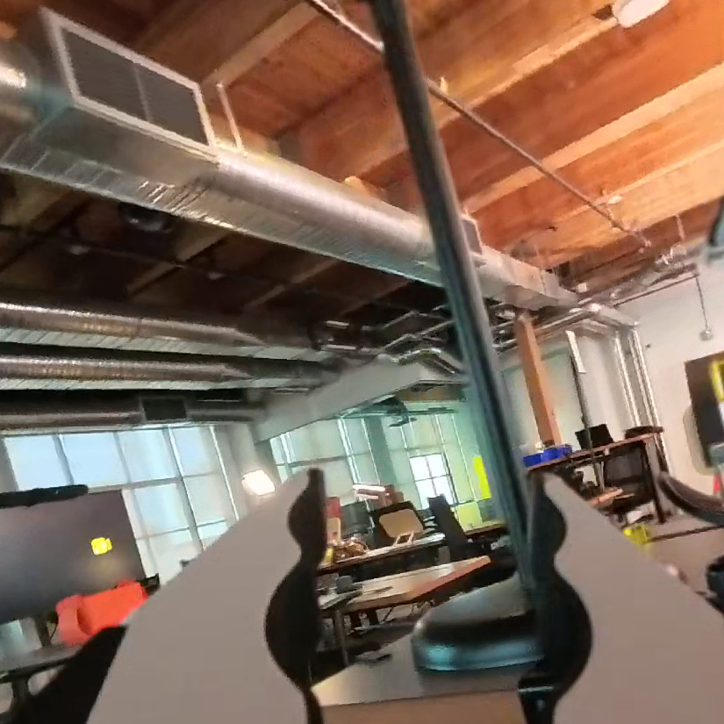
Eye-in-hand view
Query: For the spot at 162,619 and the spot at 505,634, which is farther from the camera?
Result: spot at 505,634
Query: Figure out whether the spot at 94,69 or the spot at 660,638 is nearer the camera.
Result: spot at 660,638
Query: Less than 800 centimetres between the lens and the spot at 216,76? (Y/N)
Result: Y
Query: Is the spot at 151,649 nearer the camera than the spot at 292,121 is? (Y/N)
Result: Y
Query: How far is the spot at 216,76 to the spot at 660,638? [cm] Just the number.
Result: 391.6
